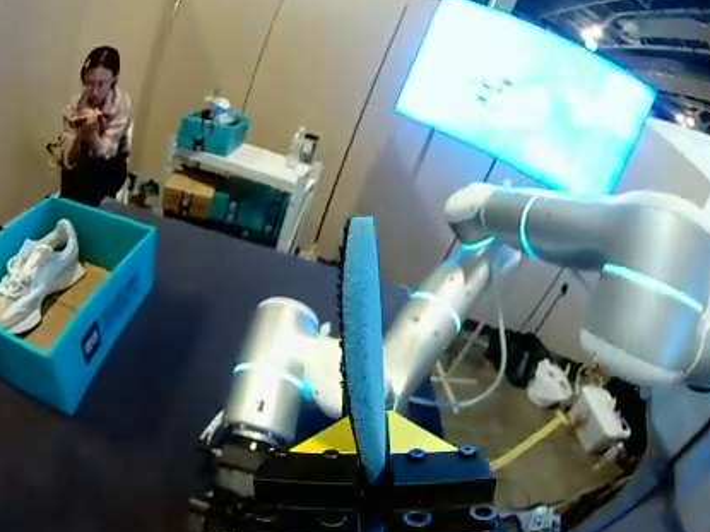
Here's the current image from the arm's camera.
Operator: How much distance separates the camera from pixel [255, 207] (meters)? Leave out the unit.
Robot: 1.83
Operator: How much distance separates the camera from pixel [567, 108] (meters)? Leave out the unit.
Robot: 1.22
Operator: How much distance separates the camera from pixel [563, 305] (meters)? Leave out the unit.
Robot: 2.25
